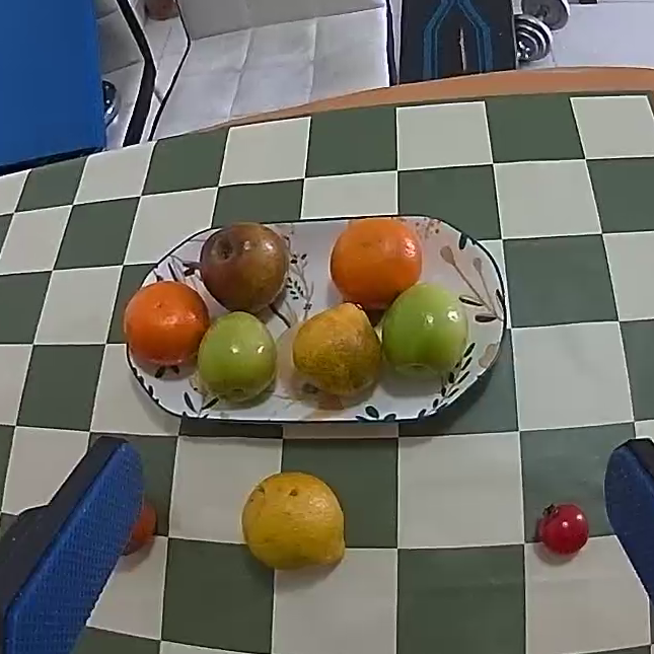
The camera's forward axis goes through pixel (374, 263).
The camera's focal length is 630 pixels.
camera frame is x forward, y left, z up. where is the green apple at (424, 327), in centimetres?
(38.2, -3.3, -3.4)
